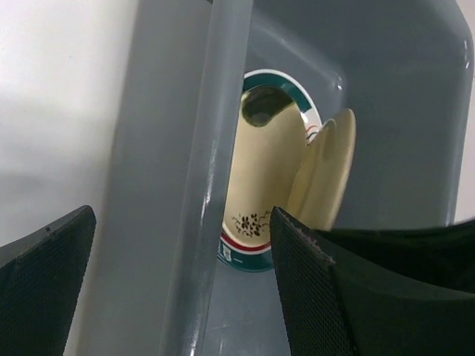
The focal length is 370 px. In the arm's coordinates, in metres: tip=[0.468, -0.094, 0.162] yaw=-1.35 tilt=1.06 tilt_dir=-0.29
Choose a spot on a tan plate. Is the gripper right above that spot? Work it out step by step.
Tan plate: at (267, 150)
Going straight down, the gripper lands at: (54, 191)
Error right in the image ≈ 0.192 m
Error up in the image ≈ 0.034 m
Image right, in the arm's axes = (cos(yaw), sin(yaw)) = (cos(-1.35), sin(-1.35)) = (0.219, -0.976)
Image up, in the arm's axes = (-sin(yaw), cos(yaw)) = (0.976, 0.219)
Move = error right * image right + error up * image up = 0.192 * (0.219, -0.976) + 0.034 * (0.976, 0.219) = (0.075, -0.180) m
New position = tip + move = (0.468, -0.094) + (0.075, -0.180) = (0.543, -0.274) m
Distance to move = sqrt(0.075^2 + (-0.180)^2) = 0.195 m
Lined up (within 0.02 m)? 0.195 >= 0.02, so no
